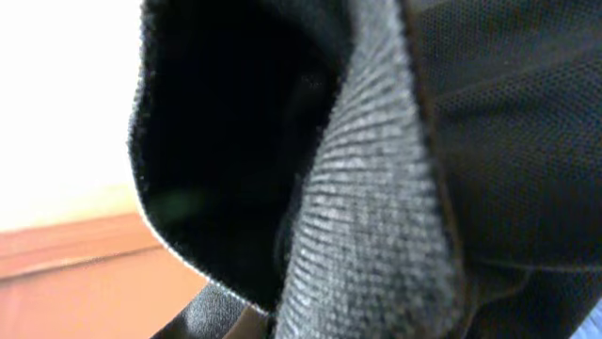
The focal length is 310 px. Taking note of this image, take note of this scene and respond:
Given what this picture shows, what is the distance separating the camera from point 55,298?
418 mm

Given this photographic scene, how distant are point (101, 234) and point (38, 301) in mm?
114

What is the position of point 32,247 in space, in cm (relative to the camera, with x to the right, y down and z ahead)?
(-39.0, 11.1, 43.8)

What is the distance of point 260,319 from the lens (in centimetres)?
6.1

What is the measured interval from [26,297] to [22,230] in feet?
0.329

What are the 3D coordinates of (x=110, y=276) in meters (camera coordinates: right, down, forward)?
(-0.293, 0.162, 0.463)

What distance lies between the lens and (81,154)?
0.429m

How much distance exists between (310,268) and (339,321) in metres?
0.011

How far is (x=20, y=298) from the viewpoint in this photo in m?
0.401

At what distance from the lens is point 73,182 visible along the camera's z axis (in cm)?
45.3

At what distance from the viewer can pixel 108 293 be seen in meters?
0.451

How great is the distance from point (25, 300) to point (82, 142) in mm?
221

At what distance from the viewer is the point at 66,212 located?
0.482 meters

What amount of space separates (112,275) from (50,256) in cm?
8.8

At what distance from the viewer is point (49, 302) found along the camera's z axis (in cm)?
41.2

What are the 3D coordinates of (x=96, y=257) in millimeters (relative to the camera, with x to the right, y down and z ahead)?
(-318, 135, 468)

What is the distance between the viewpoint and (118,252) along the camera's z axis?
485 millimetres
